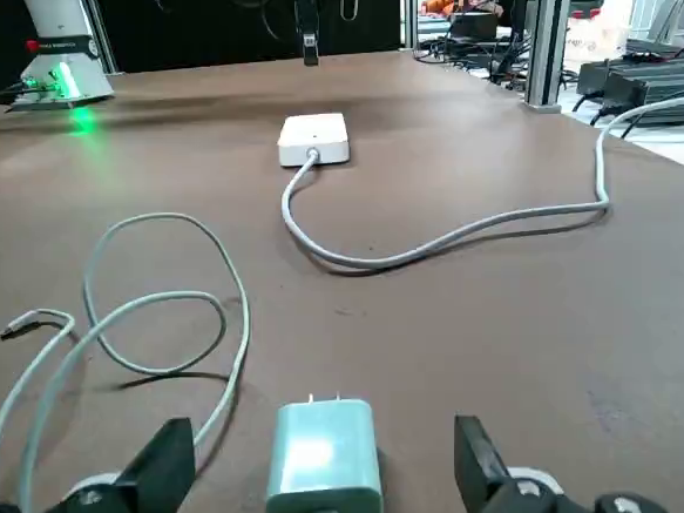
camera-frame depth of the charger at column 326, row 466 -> 165 millimeters, roughly.
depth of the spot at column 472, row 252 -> 347 millimeters, roughly.
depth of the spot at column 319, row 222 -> 415 millimeters, roughly.
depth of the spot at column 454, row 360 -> 244 millimeters, roughly.
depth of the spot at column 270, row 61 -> 1752 millimeters, roughly.
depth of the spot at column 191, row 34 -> 1673 millimeters, roughly.
